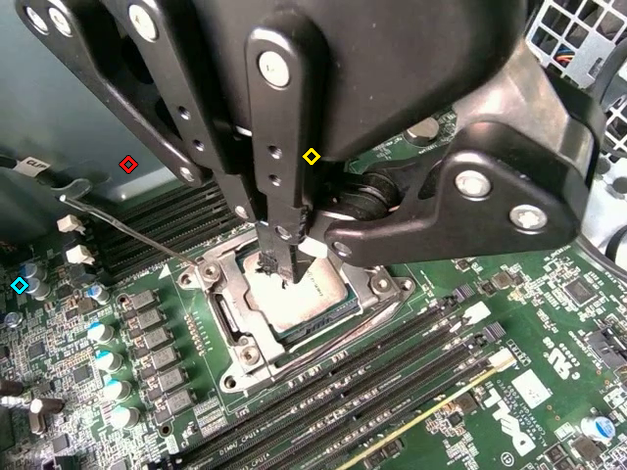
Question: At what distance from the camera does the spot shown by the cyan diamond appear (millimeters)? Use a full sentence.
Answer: In this image, the depth of the spot shown by the cyan diamond is roughly 195 mm.

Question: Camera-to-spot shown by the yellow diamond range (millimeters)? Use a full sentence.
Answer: The spot shown by the yellow diamond sits 86 mm from the camera.

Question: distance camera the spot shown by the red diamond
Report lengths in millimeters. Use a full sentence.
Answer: Relative to the camera, the spot shown by the red diamond sits at a depth of 209 mm.

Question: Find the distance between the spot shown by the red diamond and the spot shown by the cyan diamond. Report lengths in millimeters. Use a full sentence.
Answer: The spot shown by the red diamond and the spot shown by the cyan diamond are 82 mm apart.

